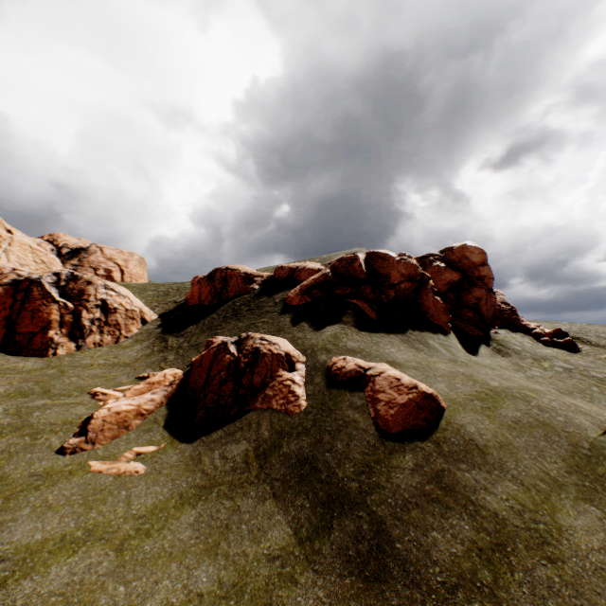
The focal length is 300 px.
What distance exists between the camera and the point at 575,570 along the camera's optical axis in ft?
23.5

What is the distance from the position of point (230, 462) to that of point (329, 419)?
389 centimetres

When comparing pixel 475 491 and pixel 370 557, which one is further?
pixel 475 491

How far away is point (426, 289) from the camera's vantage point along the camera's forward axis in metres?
21.4

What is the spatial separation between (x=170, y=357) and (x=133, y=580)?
523 inches

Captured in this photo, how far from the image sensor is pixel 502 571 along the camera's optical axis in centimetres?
701

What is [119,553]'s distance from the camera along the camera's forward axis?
7.99 metres

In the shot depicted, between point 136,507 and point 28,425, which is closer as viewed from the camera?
point 136,507

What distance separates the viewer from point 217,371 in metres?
14.4

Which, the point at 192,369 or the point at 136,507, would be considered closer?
the point at 136,507

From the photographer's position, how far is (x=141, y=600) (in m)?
6.97

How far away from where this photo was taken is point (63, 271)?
22.8 meters

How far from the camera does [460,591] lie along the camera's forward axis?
6691 millimetres

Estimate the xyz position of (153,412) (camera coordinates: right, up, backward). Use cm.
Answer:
(-686, -503, -1394)

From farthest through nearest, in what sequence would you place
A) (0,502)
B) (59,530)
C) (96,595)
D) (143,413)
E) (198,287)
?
(198,287) > (143,413) > (0,502) > (59,530) > (96,595)

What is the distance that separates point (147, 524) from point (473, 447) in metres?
10.3

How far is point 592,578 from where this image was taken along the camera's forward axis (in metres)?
7.05

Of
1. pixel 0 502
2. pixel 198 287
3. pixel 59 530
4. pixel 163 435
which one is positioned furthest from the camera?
pixel 198 287

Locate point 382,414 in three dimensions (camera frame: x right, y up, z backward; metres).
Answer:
(2.89, -4.06, -11.06)

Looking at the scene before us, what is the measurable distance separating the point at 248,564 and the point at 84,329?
19.6 m

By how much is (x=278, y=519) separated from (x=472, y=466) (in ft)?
20.0

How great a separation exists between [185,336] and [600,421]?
2301 centimetres

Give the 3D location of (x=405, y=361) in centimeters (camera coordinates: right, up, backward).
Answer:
(514, -291, -1516)
